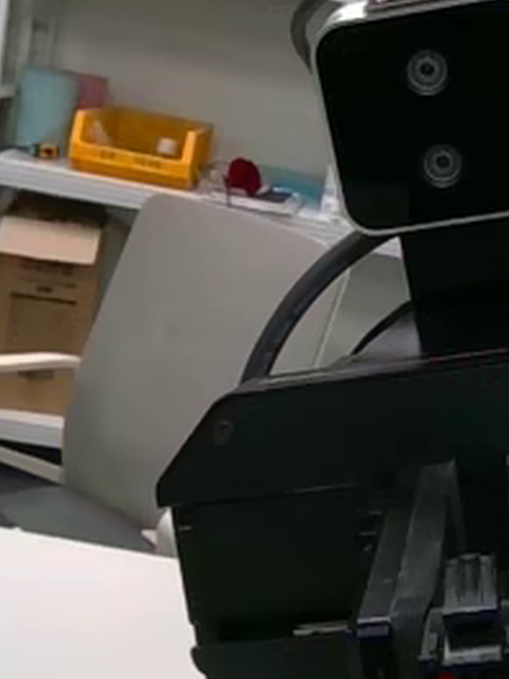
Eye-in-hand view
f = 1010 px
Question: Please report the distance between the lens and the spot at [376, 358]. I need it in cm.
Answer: Looks like 20.7 cm.

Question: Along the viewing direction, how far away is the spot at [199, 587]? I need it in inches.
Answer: Roughly 7.7 in.

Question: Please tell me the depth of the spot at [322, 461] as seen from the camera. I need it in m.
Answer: About 0.183 m.

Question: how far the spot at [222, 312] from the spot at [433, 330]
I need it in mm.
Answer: 1240 mm or so.

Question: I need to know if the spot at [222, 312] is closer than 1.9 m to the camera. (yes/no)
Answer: Yes

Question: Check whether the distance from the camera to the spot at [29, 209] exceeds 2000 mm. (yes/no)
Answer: Yes

